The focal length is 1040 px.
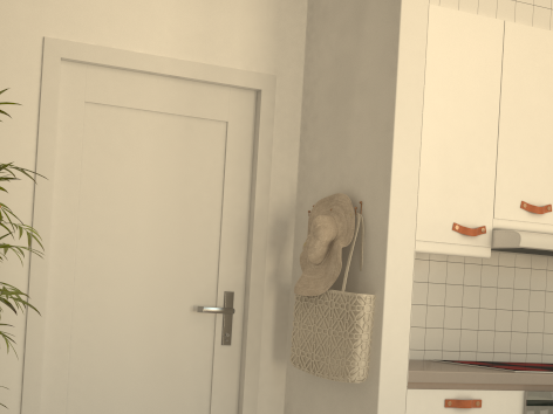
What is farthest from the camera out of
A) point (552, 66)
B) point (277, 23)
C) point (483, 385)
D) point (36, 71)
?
point (552, 66)

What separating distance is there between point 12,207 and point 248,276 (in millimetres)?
984

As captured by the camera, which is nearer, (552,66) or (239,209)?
(239,209)

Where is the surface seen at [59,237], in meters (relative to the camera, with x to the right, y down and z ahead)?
(-0.78, 0.11, 3.69)

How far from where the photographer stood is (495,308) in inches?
184

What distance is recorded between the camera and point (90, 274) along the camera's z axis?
12.3ft

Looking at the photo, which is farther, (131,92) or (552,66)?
(552,66)

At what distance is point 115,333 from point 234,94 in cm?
105

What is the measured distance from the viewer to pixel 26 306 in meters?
3.58

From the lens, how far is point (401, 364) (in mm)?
3648

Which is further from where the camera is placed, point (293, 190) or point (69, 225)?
point (293, 190)

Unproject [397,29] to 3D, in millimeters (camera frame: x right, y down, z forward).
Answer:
(416, -612, 3710)

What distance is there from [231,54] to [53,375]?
141cm

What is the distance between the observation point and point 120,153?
383cm

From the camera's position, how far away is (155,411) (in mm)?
3858

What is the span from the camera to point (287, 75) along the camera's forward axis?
418 cm

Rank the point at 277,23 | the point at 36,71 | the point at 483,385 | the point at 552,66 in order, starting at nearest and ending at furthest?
the point at 36,71
the point at 483,385
the point at 277,23
the point at 552,66

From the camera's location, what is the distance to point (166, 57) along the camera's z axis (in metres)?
3.90

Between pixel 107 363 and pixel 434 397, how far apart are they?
47.1 inches

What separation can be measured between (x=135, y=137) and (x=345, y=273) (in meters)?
0.93

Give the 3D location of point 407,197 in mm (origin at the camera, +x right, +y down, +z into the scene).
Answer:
(452, -32, 3689)

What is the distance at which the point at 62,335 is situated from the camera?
3.68 metres

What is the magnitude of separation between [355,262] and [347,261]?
2.1 inches
